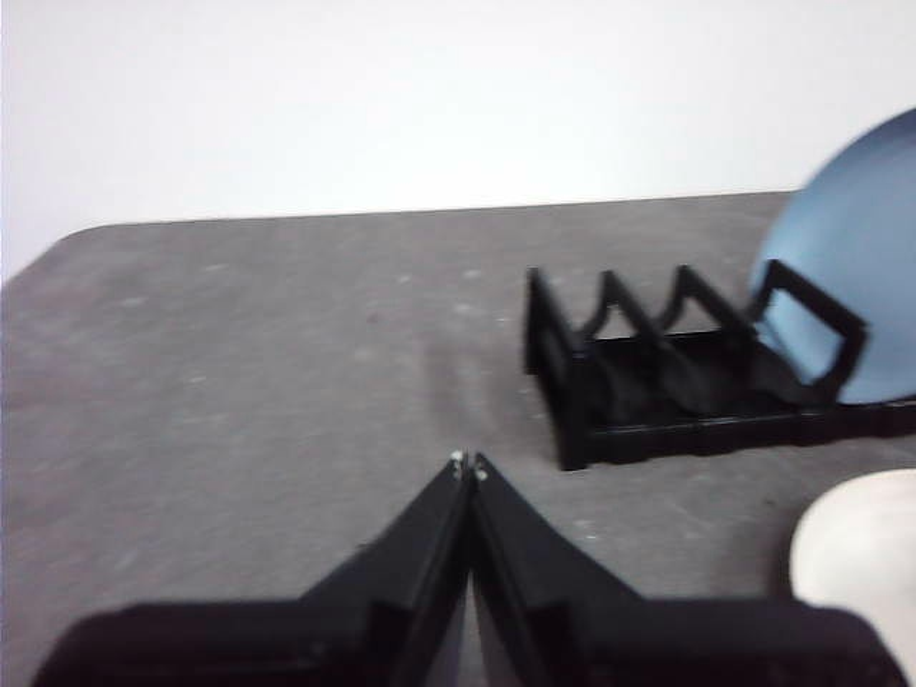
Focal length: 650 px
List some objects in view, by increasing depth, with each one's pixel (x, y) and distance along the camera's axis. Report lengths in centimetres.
1. white plate: [853, 548], 31.0 cm
2. black dish rack: [619, 388], 40.7 cm

